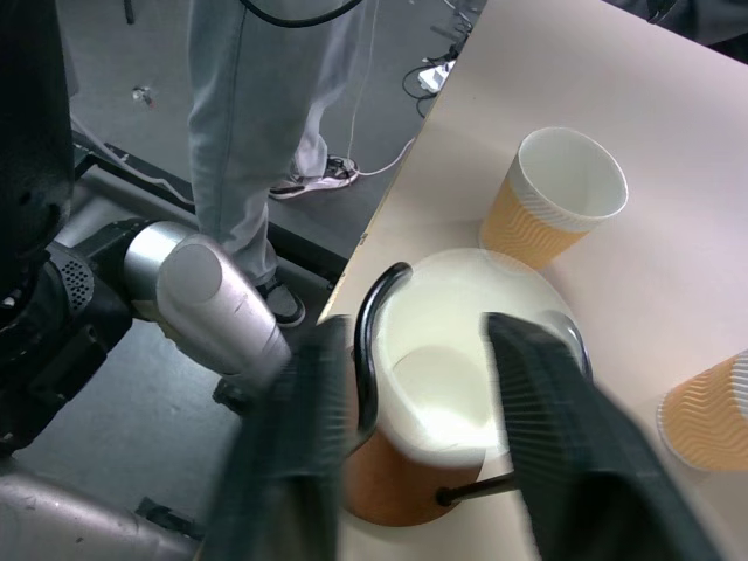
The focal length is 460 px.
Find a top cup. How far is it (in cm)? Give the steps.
Position in the image: (565, 186)
Edge pixels: (529, 265), (589, 138)
Size in pixels = sqrt((589 - 529)^2 + (265 - 138)^2) = 140 px
Actual size: about 8.8 cm
Depth = focal length * actual size / size in pixels = 460 * 8.8 / 140 = 28.9 cm
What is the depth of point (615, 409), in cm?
6.6
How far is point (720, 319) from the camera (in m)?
0.35
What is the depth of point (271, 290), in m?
1.09
